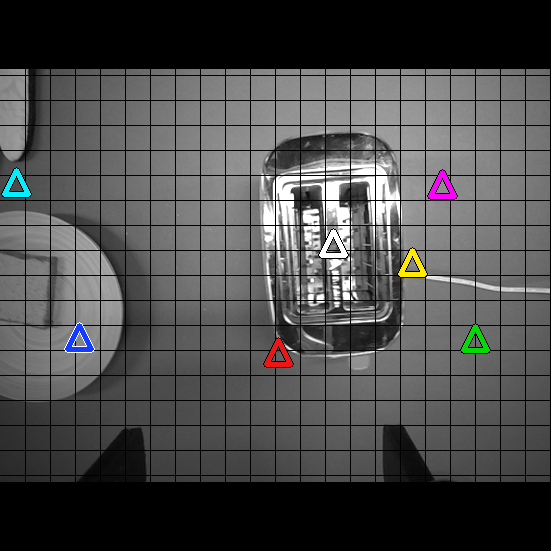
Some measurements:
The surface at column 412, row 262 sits 60.8 cm from the camera.
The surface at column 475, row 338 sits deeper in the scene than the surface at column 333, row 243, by 16.2 cm.
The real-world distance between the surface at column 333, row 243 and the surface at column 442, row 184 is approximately 25.8 cm.
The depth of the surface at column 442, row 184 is 59.4 cm.
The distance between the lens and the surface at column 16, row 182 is 66.6 cm.
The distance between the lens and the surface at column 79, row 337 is 65.6 cm.
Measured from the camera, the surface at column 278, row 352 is 64.3 cm away.
